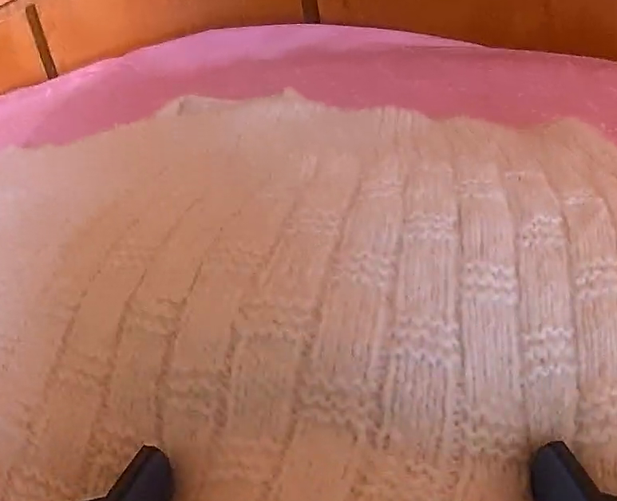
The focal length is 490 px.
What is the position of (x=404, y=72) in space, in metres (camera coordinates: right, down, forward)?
(0.069, -0.137, 0.354)

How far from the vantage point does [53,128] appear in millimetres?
412

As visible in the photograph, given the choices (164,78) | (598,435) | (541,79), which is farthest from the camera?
(164,78)

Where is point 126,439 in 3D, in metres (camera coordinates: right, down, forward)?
(-0.047, 0.046, 0.112)

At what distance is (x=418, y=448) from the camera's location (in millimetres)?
101

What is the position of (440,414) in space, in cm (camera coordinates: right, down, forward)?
(3.0, 3.7, 10.5)

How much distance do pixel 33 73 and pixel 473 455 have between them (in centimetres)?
72.3

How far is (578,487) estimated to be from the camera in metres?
0.075

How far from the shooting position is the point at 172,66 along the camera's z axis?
449 millimetres

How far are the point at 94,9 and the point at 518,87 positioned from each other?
1.603 ft

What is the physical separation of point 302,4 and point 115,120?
0.713 ft

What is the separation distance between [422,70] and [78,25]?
44.5cm

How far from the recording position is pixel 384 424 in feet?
0.347

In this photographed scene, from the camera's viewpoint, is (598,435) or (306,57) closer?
(598,435)

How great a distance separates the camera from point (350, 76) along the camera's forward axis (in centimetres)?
36.0

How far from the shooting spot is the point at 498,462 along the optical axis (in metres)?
0.096

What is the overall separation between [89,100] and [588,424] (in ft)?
1.580

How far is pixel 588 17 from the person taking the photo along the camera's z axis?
0.370 metres

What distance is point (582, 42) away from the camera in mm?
388

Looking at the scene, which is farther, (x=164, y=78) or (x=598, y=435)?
(x=164, y=78)

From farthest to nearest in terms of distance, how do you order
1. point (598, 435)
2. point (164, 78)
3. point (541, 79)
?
1. point (164, 78)
2. point (541, 79)
3. point (598, 435)

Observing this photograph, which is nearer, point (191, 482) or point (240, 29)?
point (191, 482)

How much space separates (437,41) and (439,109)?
154mm
